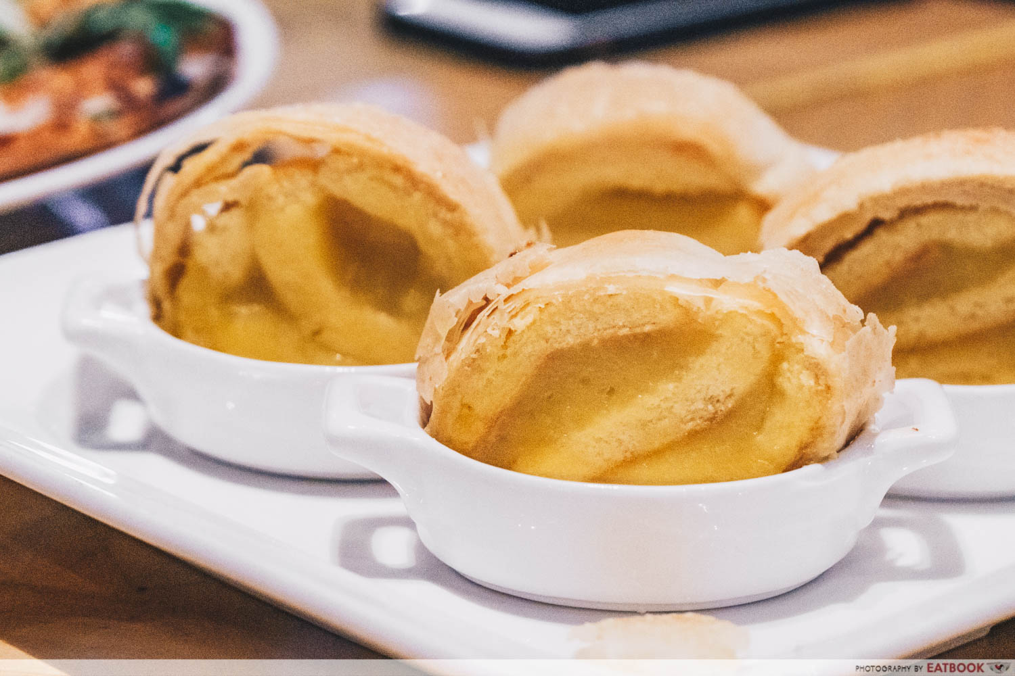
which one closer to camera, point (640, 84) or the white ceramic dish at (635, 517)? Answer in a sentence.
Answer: From the camera's viewpoint, the closer of point (640, 84) and the white ceramic dish at (635, 517) is the white ceramic dish at (635, 517).
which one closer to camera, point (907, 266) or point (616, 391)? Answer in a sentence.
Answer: From the camera's viewpoint, the closer of point (907, 266) and point (616, 391) is point (616, 391).
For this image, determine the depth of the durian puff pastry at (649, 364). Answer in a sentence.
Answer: From where the picture was taken, the durian puff pastry at (649, 364) is about 314 millimetres away.
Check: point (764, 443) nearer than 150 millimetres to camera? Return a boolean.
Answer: false
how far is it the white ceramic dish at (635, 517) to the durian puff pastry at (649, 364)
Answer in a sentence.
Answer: From the white ceramic dish at (635, 517) to the durian puff pastry at (649, 364) it is 28 millimetres.
